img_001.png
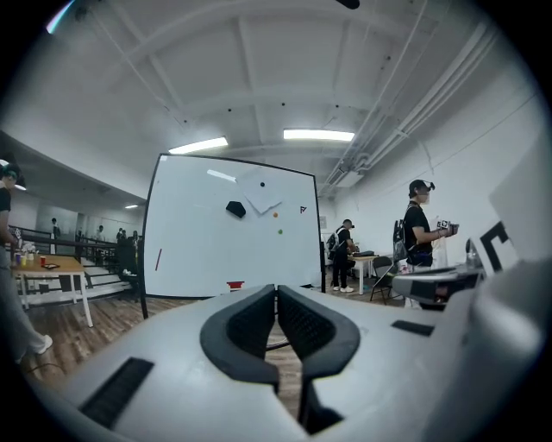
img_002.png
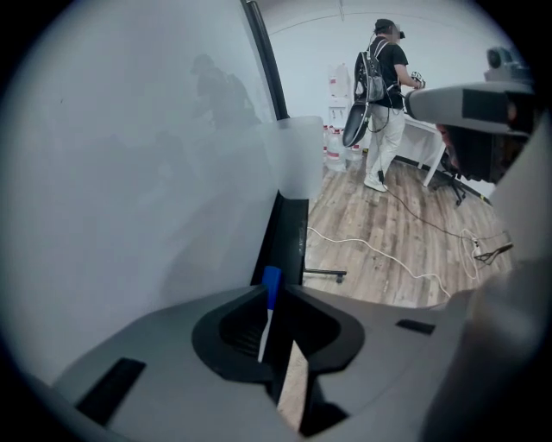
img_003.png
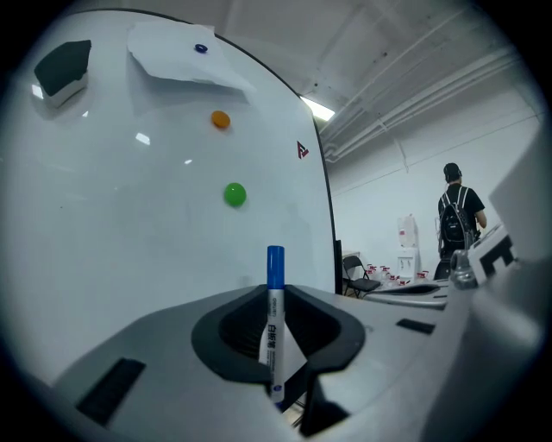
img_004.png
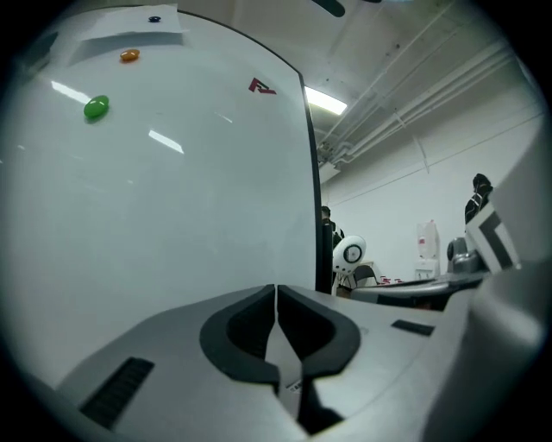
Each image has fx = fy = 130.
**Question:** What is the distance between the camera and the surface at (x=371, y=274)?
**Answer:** 1.60 m

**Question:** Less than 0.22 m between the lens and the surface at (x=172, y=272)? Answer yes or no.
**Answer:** yes

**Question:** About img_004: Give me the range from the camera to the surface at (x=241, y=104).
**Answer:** 0.16 m

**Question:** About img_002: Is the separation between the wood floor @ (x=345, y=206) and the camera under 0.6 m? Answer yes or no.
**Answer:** no

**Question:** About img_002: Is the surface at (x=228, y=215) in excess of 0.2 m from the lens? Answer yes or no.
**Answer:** no

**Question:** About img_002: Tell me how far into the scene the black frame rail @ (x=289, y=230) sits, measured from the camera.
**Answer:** 0.16 m

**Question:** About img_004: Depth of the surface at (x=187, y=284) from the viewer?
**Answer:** 0.10 m

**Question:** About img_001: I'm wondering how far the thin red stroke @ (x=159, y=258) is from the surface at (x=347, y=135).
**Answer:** 2.79 m

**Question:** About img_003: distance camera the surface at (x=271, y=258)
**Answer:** 0.12 m

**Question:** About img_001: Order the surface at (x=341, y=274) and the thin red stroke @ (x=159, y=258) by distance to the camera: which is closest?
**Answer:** the thin red stroke @ (x=159, y=258)

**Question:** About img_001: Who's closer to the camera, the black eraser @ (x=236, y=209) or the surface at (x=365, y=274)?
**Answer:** the black eraser @ (x=236, y=209)

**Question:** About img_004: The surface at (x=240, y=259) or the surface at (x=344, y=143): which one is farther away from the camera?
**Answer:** the surface at (x=344, y=143)

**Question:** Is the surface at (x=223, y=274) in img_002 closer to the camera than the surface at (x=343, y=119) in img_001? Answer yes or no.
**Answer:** yes

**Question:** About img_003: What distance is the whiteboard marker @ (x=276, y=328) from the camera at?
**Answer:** 0.10 m

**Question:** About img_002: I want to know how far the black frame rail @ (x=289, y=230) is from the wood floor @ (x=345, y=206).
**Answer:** 1.22 m

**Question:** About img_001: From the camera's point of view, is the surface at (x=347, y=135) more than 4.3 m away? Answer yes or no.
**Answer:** no

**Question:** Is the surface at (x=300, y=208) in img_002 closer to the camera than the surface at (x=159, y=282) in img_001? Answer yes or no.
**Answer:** yes

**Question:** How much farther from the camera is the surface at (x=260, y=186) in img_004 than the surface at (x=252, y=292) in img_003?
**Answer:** 0.07 m

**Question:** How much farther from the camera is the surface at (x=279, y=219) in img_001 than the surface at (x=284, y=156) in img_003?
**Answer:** 0.63 m

